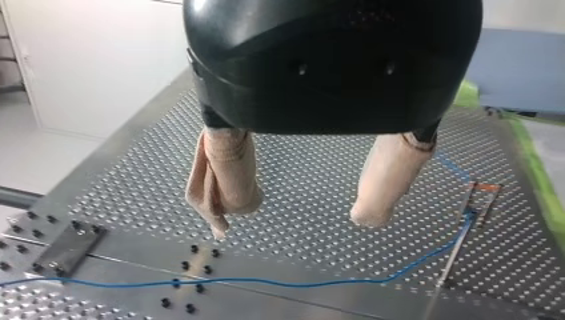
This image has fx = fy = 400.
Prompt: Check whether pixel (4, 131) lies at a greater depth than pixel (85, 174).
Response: Yep

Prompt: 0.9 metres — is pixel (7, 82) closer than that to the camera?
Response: Nope

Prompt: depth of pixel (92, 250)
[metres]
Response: 0.537 metres

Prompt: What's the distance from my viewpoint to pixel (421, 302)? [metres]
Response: 0.515 metres

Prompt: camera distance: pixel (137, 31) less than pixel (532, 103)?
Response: Nope

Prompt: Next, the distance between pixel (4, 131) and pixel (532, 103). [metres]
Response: 2.208 metres

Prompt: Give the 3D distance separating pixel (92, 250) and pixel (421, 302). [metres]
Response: 0.432 metres

